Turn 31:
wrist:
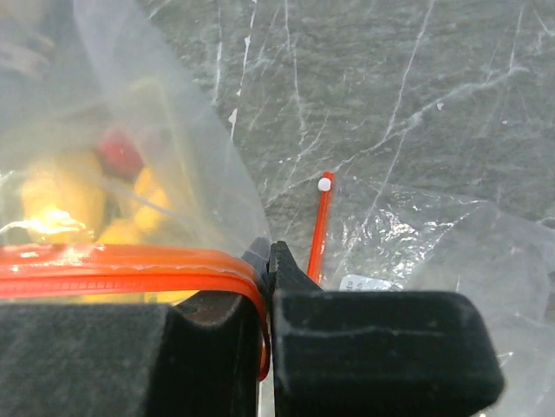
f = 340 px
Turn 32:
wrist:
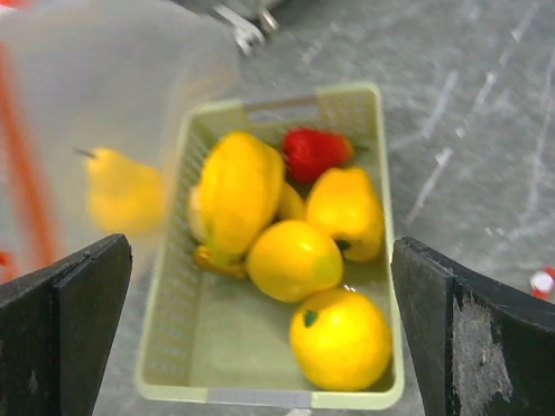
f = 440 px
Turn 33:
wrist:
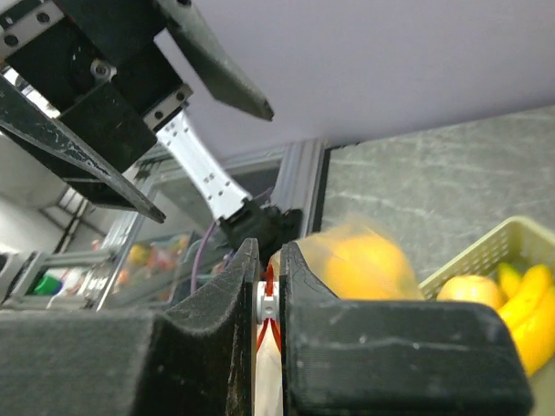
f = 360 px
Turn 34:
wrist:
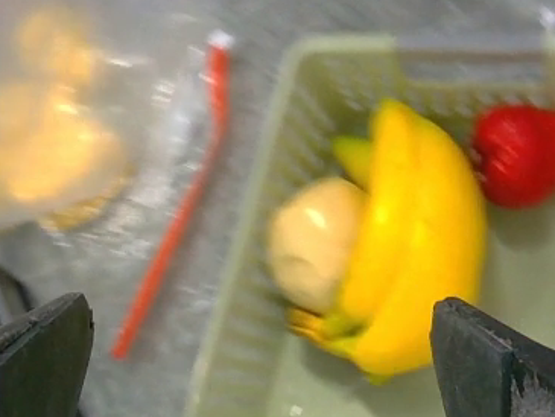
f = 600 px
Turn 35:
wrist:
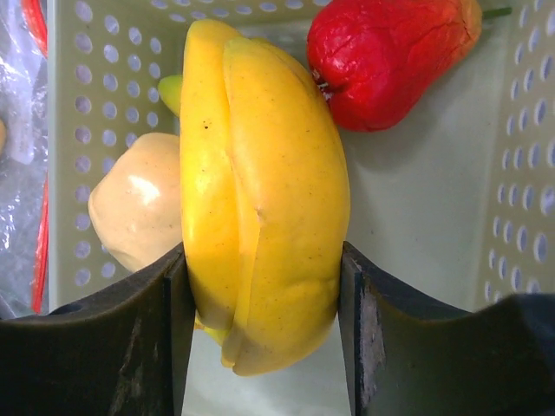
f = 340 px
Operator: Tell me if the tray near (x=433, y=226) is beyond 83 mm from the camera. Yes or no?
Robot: Yes
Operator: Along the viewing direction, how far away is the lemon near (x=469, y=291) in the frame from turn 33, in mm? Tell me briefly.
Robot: The lemon near (x=469, y=291) in the frame from turn 33 sits about 403 mm away.
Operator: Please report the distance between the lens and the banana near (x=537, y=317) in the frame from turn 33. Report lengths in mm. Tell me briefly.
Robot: Around 348 mm.
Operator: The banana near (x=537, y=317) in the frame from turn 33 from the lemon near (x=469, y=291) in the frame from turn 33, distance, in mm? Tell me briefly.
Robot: I get 69 mm.
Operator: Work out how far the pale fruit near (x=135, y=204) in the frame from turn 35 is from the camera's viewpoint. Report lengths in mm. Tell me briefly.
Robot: 151 mm from the camera.
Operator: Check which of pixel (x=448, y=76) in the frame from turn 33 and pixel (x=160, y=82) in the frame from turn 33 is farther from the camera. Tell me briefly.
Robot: Pixel (x=448, y=76) in the frame from turn 33 is more distant.
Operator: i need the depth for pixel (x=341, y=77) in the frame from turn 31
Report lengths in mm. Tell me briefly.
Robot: Approximately 446 mm.
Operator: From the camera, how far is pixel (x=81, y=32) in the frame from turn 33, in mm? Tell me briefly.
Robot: It's about 207 mm away.
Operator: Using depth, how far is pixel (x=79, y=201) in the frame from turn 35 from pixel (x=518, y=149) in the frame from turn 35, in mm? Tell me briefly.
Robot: 204 mm
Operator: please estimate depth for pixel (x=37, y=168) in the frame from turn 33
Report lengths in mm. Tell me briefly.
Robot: I'd estimate 2464 mm.
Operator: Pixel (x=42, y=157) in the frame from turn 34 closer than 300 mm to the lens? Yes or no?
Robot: No
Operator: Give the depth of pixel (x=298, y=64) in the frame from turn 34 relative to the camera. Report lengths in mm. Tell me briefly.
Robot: It's about 367 mm away.
